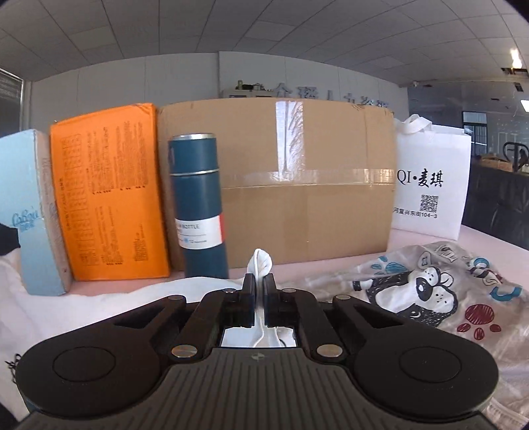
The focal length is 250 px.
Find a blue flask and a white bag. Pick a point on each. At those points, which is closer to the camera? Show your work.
Blue flask: at (199, 208), depth ≈ 29.4 cm
White bag: at (430, 185), depth ≈ 43.8 cm
Comparison: 29.4 < 43.8
Closer: blue flask
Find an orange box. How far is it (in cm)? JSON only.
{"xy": [109, 205], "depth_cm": 33.8}
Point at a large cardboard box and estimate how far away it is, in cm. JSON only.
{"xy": [297, 192], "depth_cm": 38.6}
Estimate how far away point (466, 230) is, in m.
0.506
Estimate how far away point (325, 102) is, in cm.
35.5
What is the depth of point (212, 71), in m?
3.413
